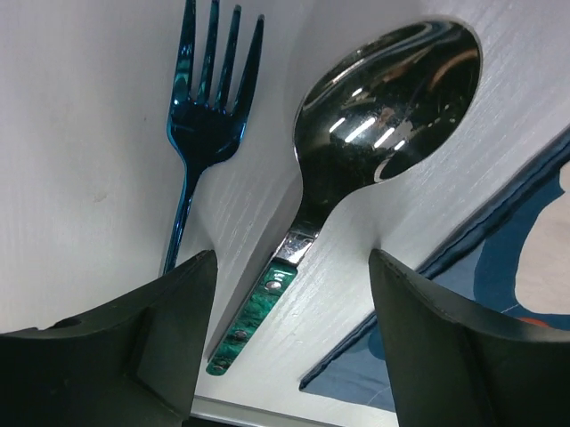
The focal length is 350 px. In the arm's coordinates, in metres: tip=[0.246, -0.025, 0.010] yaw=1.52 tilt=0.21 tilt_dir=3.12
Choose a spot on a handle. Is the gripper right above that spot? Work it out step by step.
Handle: at (254, 316)
Where the gripper would land: (291, 258)
Gap right in the picture ≈ -0.018 m
Gap up in the picture ≈ -0.033 m
Picture right, in the arm's axes = (cos(yaw), sin(yaw)) = (cos(1.52), sin(1.52)) = (0.051, 0.999)
Picture up, in the arm's axes = (-sin(yaw), cos(yaw)) = (-0.999, 0.051)
Move = gap right × picture right + gap up × picture up = -0.018 × (0.051, 0.999) + (-0.033) × (-0.999, 0.051) = (0.032, -0.020) m
Target = tip + move = (0.246, -0.025) + (0.032, -0.020) = (0.278, -0.045) m
Distance to move = √(0.032² + (-0.020)²) = 0.038 m
Lined up (within 0.02 m)? 0.038 ≥ 0.02, so no
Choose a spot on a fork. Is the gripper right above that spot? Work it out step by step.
Fork: at (200, 116)
Where the gripper would land: (291, 258)
Gap right in the picture ≈ -0.026 m
Gap up in the picture ≈ 0.066 m
Picture right, in the arm's axes = (cos(yaw), sin(yaw)) = (cos(1.52), sin(1.52)) = (0.051, 0.999)
Picture up, in the arm's axes = (-sin(yaw), cos(yaw)) = (-0.999, 0.051)
Move = gap right × picture right + gap up × picture up = -0.026 × (0.051, 0.999) + 0.066 × (-0.999, 0.051) = (-0.067, -0.023) m
Target = tip + move = (0.246, -0.025) + (-0.067, -0.023) = (0.179, -0.048) m
Distance to move = √((-0.067)² + (-0.023)²) = 0.071 m
Lined up (within 0.02 m)? 0.071 ≥ 0.02, so no
